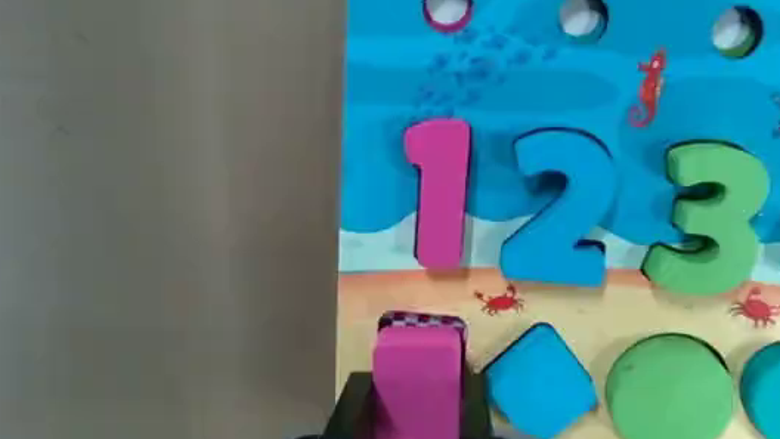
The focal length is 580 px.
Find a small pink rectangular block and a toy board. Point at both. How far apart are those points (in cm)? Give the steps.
Small pink rectangular block: pixel (415, 361), depth ≈ 14.2 cm
Toy board: pixel (633, 113), depth ≈ 13.7 cm
Offset in the image plane ≈ 8.0 cm
Depth offset = 14.2 - 13.7 = 0.5 cm
Total distance = √(offset in the image plane² + depth offset²) = √(8.0² + 0.5²) = 8.0 cm
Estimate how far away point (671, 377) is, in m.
0.15
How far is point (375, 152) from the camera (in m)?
0.14
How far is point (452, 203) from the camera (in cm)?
13.7
